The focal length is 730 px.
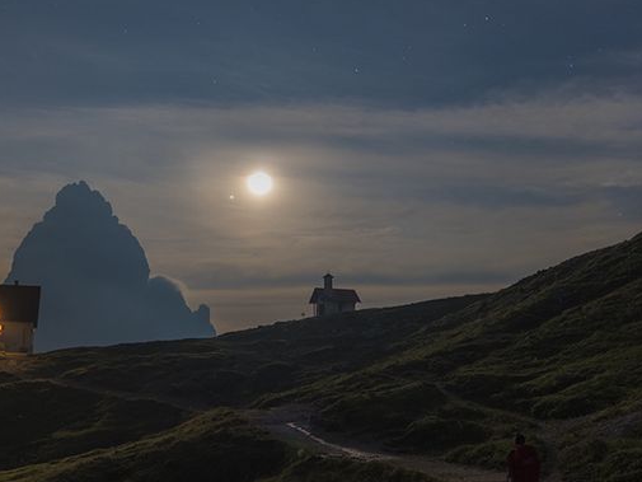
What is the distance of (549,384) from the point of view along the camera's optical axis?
64.2 meters

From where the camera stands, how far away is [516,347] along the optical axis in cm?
8277

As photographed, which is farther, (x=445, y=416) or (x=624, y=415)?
(x=445, y=416)

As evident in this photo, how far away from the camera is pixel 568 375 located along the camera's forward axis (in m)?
65.0

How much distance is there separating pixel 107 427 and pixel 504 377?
4097 centimetres

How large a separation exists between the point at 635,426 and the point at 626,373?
18.6 meters

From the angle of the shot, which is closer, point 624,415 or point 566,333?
point 624,415

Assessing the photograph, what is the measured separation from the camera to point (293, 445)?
51.6 metres

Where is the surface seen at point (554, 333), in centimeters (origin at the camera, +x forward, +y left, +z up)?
(8256, -2466, -1013)

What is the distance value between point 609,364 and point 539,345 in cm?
1549

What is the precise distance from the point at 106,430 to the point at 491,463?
45.3 metres

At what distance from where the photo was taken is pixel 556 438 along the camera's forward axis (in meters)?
48.0

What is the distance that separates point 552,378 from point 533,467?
41445 mm

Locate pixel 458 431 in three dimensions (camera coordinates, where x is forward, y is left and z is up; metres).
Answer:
(54.42, -9.73, -13.89)

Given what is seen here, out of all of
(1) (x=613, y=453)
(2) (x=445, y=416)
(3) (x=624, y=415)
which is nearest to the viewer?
(1) (x=613, y=453)

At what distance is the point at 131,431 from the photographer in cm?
7499

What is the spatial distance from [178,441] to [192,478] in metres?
6.91

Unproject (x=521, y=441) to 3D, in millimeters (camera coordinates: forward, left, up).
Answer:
(27044, -7023, -7196)

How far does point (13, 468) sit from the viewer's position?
209 feet

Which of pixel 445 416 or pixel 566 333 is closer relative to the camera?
pixel 445 416

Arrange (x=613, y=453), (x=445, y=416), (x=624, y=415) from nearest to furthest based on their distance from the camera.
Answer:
(x=613, y=453), (x=624, y=415), (x=445, y=416)

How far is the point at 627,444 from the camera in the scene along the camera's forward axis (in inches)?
1541

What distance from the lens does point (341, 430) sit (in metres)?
61.0
